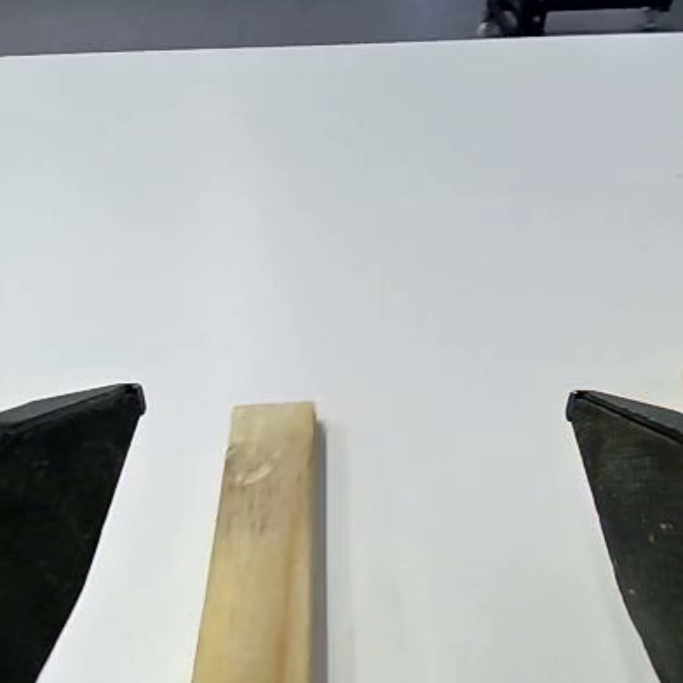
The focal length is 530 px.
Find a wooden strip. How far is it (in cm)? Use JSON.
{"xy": [253, 668], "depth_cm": 12.0}
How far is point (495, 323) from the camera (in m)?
0.204
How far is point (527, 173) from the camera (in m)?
0.274
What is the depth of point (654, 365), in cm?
18.8
